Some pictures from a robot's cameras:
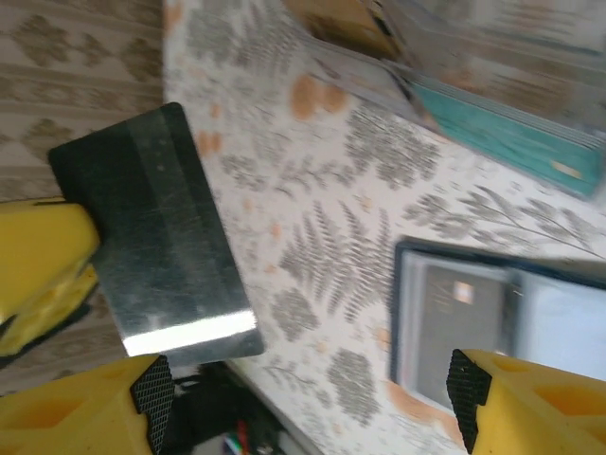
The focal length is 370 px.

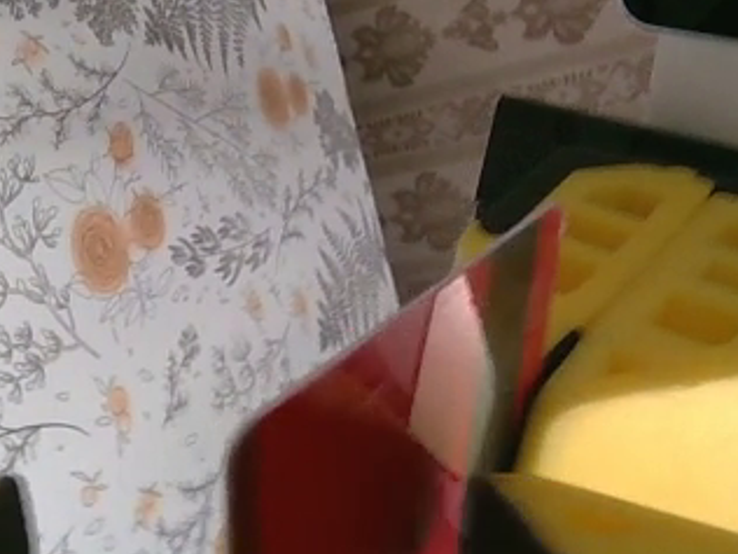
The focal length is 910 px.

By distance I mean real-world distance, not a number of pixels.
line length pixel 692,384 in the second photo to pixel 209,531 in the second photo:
362mm
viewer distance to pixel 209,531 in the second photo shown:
439mm
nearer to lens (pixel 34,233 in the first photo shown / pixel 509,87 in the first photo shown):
pixel 34,233 in the first photo shown
